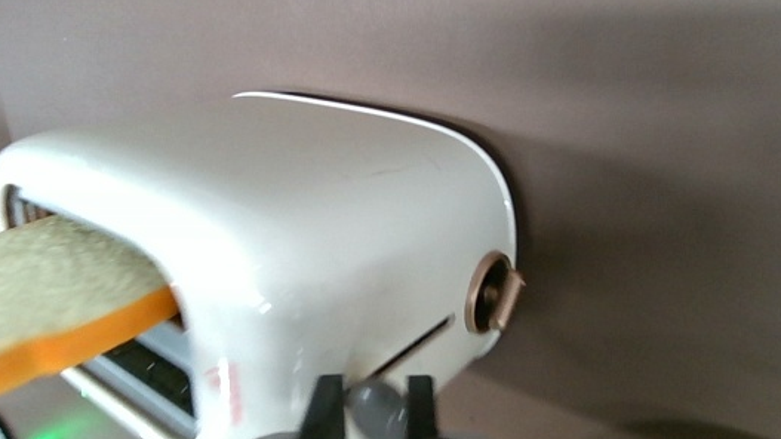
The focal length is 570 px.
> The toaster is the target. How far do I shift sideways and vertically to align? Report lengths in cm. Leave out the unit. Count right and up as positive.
(-2.0, 3.5)
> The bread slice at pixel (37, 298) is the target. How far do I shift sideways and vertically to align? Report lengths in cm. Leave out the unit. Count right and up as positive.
(-12.8, 1.0)
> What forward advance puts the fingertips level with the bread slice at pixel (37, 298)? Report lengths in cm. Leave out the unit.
5.2
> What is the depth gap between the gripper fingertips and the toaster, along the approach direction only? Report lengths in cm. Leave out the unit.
4.1
